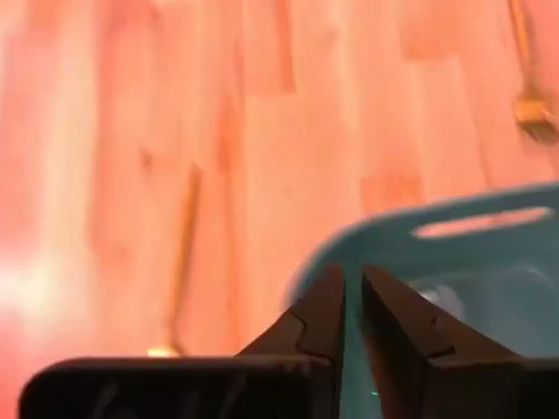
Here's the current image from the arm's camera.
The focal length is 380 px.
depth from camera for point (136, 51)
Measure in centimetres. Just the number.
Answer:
35.3
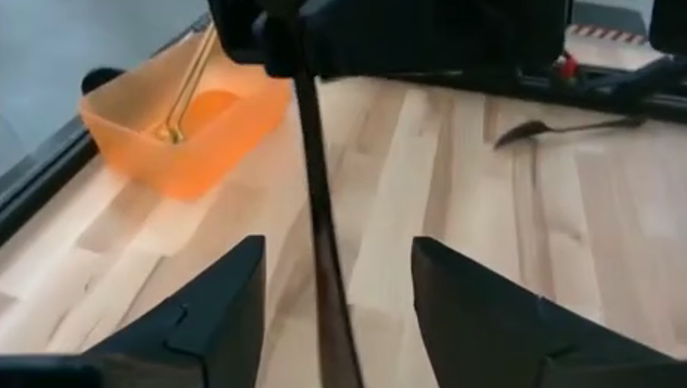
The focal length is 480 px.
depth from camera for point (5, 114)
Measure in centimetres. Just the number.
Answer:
191.5
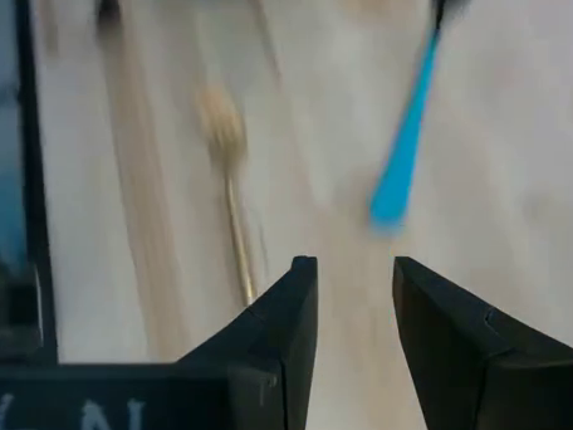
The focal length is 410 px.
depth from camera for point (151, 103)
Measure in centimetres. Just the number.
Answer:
27.5
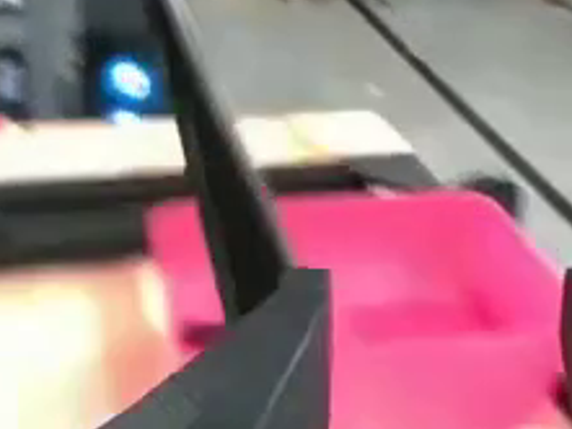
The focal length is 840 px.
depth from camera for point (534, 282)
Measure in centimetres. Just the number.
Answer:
41.5
